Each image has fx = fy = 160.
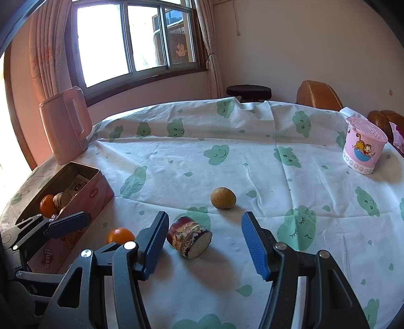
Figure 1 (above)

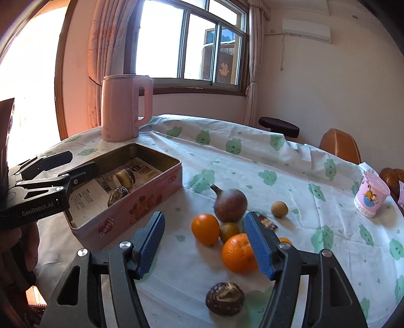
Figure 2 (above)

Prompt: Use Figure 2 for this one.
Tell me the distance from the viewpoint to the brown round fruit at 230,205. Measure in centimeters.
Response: It's 18.7 centimeters away.

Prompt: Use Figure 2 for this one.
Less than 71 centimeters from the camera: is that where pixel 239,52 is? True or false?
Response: False.

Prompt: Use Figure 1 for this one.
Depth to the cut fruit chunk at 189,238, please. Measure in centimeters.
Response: Its depth is about 12.0 centimeters.

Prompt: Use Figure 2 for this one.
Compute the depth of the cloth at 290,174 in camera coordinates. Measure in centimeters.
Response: Close to 34.0 centimeters.

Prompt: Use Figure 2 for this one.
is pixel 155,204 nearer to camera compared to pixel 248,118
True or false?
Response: True.

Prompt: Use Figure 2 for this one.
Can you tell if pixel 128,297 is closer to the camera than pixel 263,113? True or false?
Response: True.

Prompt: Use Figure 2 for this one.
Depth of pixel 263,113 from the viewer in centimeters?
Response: I'd estimate 228.4 centimeters.

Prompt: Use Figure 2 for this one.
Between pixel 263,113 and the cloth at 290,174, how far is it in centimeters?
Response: Estimated: 230.7 centimeters.

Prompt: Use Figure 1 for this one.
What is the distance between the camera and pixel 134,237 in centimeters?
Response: About 13.7 centimeters.

